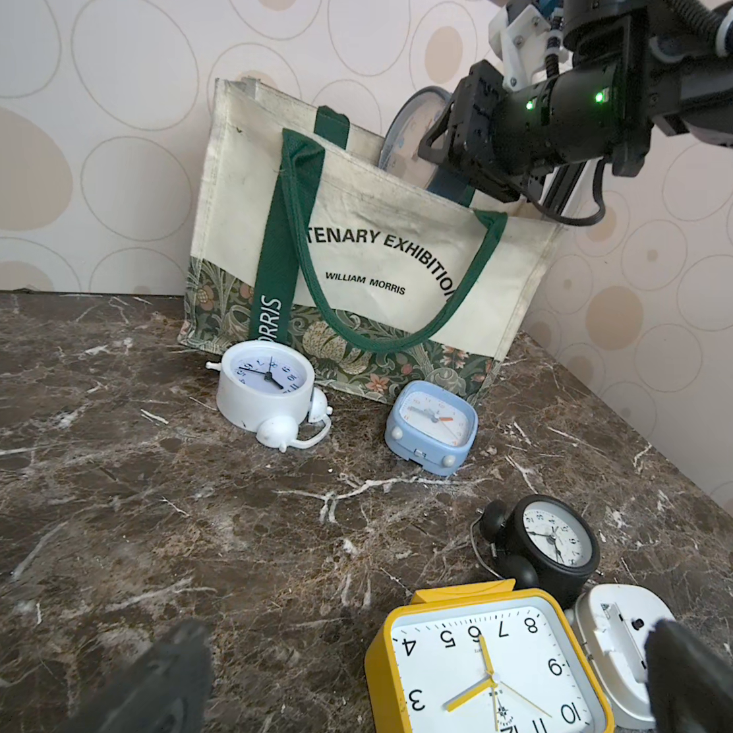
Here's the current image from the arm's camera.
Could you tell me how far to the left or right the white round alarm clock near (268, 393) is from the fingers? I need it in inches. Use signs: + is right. -5.6
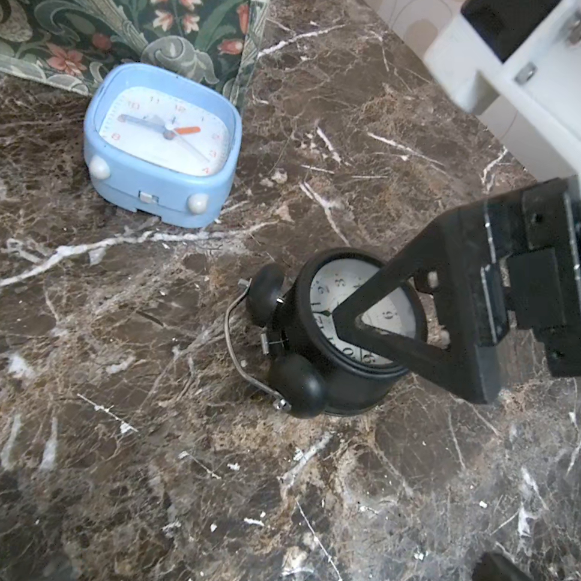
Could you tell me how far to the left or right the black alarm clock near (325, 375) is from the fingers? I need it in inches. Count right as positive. 1.0
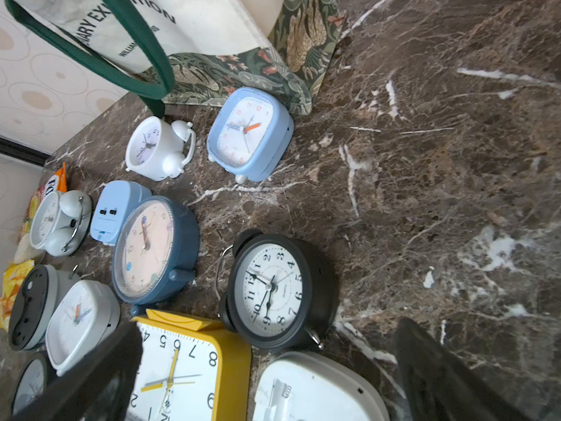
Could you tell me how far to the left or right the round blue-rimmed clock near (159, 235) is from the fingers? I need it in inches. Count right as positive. -5.3
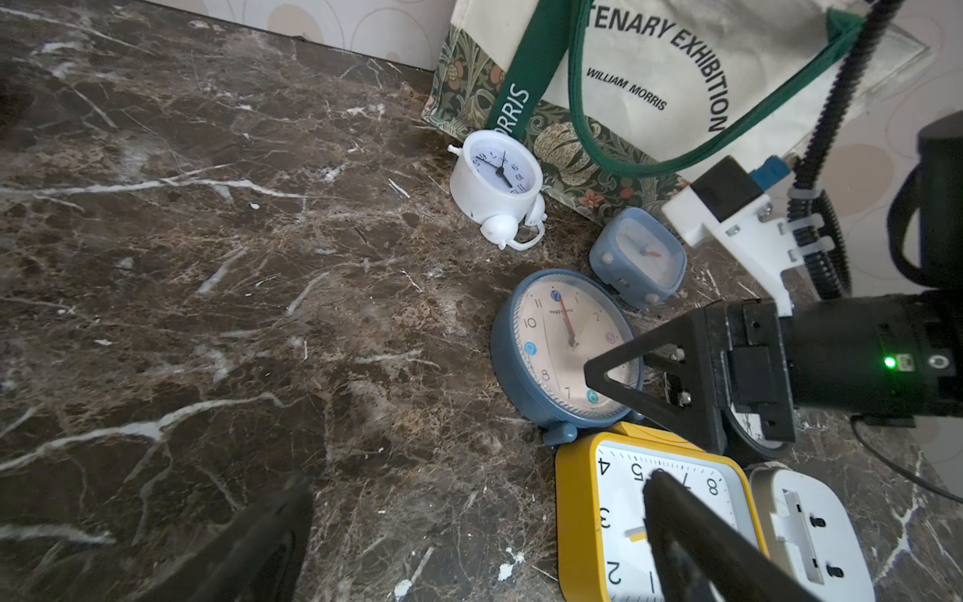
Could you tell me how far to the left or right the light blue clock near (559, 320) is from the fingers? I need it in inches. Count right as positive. 2.7
